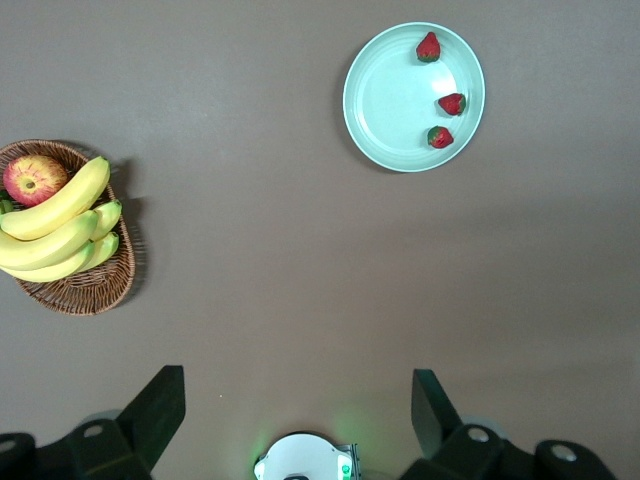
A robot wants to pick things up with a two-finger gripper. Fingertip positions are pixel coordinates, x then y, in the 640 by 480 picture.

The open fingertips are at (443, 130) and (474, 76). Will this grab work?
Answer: No

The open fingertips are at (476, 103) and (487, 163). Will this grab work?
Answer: No

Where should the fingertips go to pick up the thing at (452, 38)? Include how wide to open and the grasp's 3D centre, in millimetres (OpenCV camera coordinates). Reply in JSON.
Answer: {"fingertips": [[429, 108], [487, 99]], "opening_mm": 84, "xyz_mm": [196, -204, 560]}

